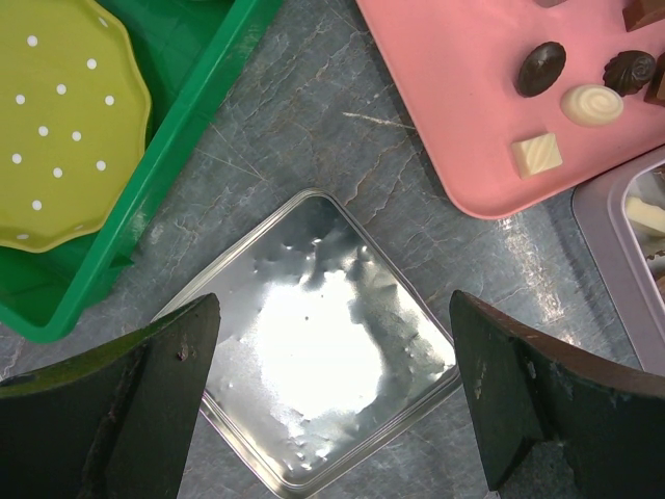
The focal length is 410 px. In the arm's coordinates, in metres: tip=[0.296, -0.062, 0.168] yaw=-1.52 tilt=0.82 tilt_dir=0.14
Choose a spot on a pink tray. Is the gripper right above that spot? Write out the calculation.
Pink tray: pixel (453, 52)
Spot straight below the gripper: (356, 263)
Offset right in the picture ≈ 0.070 m
Offset up in the picture ≈ 0.149 m
Picture right, in the arm's axes = (cos(yaw), sin(yaw)) = (cos(-1.52), sin(-1.52)) = (0.051, -0.999)
Picture up, in the arm's axes = (-sin(yaw), cos(yaw)) = (0.999, 0.051)
Move = offset right * picture right + offset up * picture up = 0.070 * (0.051, -0.999) + 0.149 * (0.999, 0.051) = (0.152, -0.062) m
New position = tip + move = (0.296, -0.062) + (0.152, -0.062) = (0.448, -0.124) m
Distance to move = sqrt(0.152^2 + (-0.062)^2) = 0.164 m
Lined up (within 0.02 m)? 0.164 >= 0.02, so no
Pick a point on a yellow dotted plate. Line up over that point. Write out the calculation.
Yellow dotted plate: pixel (75, 98)
Spot straight below the gripper: (356, 263)
Offset right in the picture ≈ -0.205 m
Offset up in the picture ≈ 0.124 m
Picture right, in the arm's axes = (cos(yaw), sin(yaw)) = (cos(-1.52), sin(-1.52)) = (0.051, -0.999)
Picture up, in the arm's axes = (-sin(yaw), cos(yaw)) = (0.999, 0.051)
Move = offset right * picture right + offset up * picture up = -0.205 * (0.051, -0.999) + 0.124 * (0.999, 0.051) = (0.113, 0.211) m
New position = tip + move = (0.296, -0.062) + (0.113, 0.211) = (0.409, 0.149) m
Distance to move = sqrt(0.113^2 + 0.211^2) = 0.239 m
Lined up to begin with (within 0.02 m)? 0.239 >= 0.02, so no
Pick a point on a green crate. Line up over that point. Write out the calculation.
Green crate: pixel (192, 46)
Spot straight below the gripper: (356, 263)
Offset right in the picture ≈ -0.118 m
Offset up in the picture ≈ 0.160 m
Picture right, in the arm's axes = (cos(yaw), sin(yaw)) = (cos(-1.52), sin(-1.52)) = (0.051, -0.999)
Picture up, in the arm's axes = (-sin(yaw), cos(yaw)) = (0.999, 0.051)
Move = offset right * picture right + offset up * picture up = -0.118 * (0.051, -0.999) + 0.160 * (0.999, 0.051) = (0.154, 0.126) m
New position = tip + move = (0.296, -0.062) + (0.154, 0.126) = (0.450, 0.064) m
Distance to move = sqrt(0.154^2 + 0.126^2) = 0.199 m
Lined up to begin with (within 0.02 m)? 0.199 >= 0.02, so no
